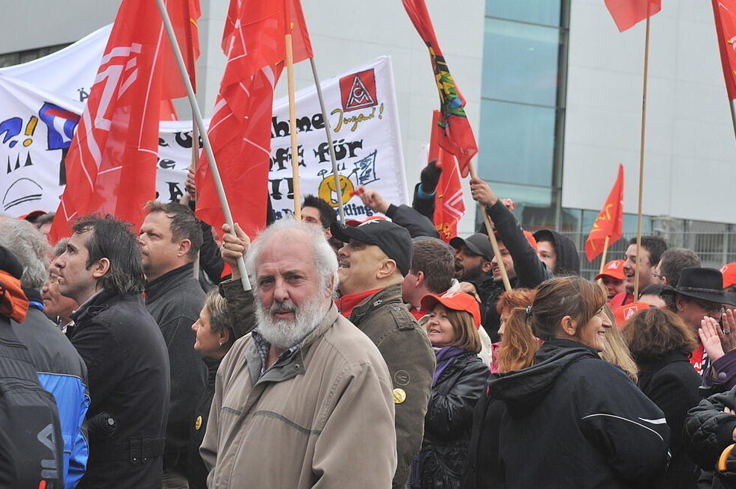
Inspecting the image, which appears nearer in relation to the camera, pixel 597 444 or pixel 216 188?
pixel 597 444

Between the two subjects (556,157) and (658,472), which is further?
(556,157)

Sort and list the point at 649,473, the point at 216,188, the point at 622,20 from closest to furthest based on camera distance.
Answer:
the point at 649,473
the point at 216,188
the point at 622,20

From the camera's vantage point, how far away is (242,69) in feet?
20.0

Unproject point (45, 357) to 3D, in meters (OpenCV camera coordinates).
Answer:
(-1.22, 0.43, 3.97)

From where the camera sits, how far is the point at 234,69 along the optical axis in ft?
20.0

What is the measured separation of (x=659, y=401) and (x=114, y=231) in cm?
286

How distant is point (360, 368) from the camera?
340 cm

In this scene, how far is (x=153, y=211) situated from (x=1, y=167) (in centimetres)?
383

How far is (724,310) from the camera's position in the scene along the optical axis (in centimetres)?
515

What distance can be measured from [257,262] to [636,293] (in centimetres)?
405

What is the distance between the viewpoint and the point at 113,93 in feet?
20.9

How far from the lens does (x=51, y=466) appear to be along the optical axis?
3.50 metres

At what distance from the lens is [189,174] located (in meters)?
6.81

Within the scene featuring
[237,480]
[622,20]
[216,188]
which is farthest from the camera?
[622,20]

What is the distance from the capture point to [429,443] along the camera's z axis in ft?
18.0

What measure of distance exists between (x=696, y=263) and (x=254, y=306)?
14.0 feet

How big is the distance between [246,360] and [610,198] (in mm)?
8826

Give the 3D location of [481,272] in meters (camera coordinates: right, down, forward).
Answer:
(0.86, 0.21, 7.96)

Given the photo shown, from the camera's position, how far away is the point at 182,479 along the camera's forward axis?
18.4ft

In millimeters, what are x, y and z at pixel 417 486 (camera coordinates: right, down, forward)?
(259, 1262, 5448)

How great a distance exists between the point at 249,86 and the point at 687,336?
2.83 metres
